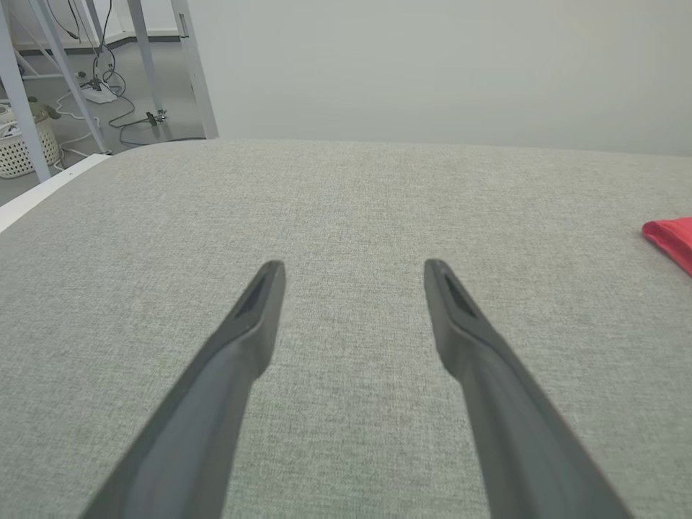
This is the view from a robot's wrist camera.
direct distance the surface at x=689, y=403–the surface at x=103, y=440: 27.1 centimetres
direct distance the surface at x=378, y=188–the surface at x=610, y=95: 47.8 centimetres
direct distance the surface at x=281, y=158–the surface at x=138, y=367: 23.7 centimetres
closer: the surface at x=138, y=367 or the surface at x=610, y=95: The surface at x=138, y=367
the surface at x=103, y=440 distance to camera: 15.5 centimetres
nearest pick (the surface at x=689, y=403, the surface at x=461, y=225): The surface at x=689, y=403
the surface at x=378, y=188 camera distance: 29.7 centimetres
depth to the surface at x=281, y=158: 35.2 centimetres
